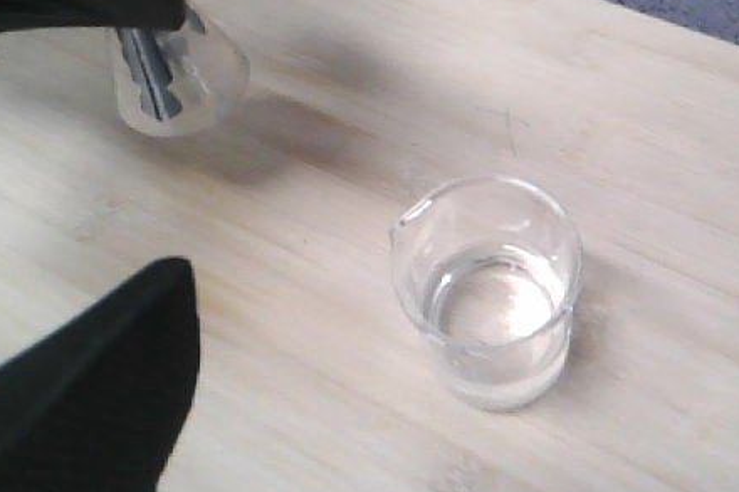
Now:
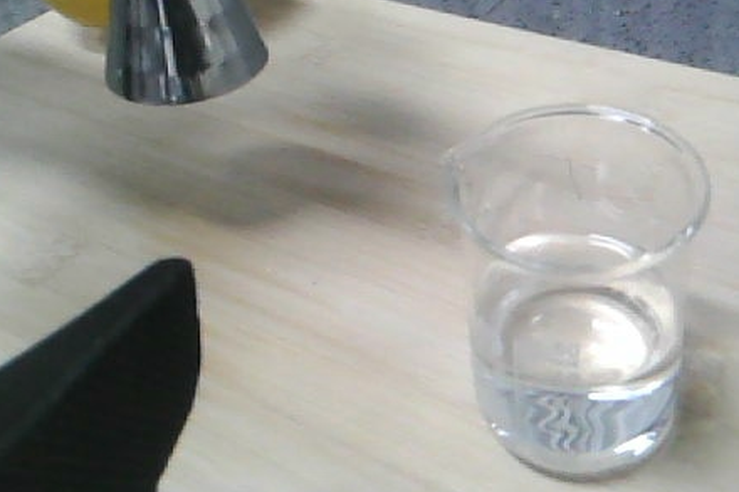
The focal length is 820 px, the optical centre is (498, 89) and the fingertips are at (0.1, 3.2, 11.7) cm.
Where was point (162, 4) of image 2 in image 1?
[147, 64]
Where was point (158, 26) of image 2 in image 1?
[148, 82]
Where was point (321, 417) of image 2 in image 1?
[317, 359]
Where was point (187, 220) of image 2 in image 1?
[196, 178]
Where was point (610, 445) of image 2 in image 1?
[519, 387]
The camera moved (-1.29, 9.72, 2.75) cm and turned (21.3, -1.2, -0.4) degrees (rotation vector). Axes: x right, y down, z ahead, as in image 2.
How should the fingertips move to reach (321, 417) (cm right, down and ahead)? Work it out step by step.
Same point in image 1: (317, 359)
Lens distortion: small
Corrected for the turn = (317, 359) rotated by (-21.3, 1.2, 0.4) degrees = (292, 761)
Shift in y = 761 - 417 = 344 px
Pixels from centre = 761 - 89 = 672 px
Depth = (focal length * move down - pixels from centre * move ahead) / shift = (820 * 9.72 - 672 * 2.75) / 344 = (7970.4 - 1848) / 344 = 6122.4 / 344 = 17.8 cm
Right of the camera = (x - centre x) * depth / focal length = (321 - 498) * 17.8 / 820 = -3.8 cm
Down from the camera = (y - centre y) * depth / focal length = (417 - 89) * 17.8 / 820 = 7.1 cm
Offset = (right, down, depth) - fingertips = (-3.8, 7.1, 17.8) - (0.1, 3.2, 11.7) = (-3.9, 3.9, 6.1) cm
Between the fingers? no
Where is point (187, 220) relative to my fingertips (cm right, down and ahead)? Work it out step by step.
Same point in image 1: (196, 178)
Lens distortion: small
Corrected for the turn = (196, 178) rotated by (-21.3, 1.2, 0.4) degrees = (179, 511)
Shift in y = 511 - 220 = 291 px
Pixels from centre = 511 - 89 = 422 px
Depth = (focal length * move down - pixels from centre * move ahead) / shift = (820 * 9.72 - 422 * 2.75) / 291 = (7970.4 - 1160.5) / 291 = 6809.9 / 291 = 23.4 cm
Right of the camera = (x - centre x) * depth / focal length = (187 - 498) * 23.4 / 820 = -8.9 cm
Down from the camera = (y - centre y) * depth / focal length = (220 - 89) * 23.4 / 820 = 3.7 cm
Offset = (right, down, depth) - fingertips = (-8.9, 3.7, 23.4) - (0.1, 3.2, 11.7) = (-9.0, 0.5, 11.7) cm
Between the fingers? no
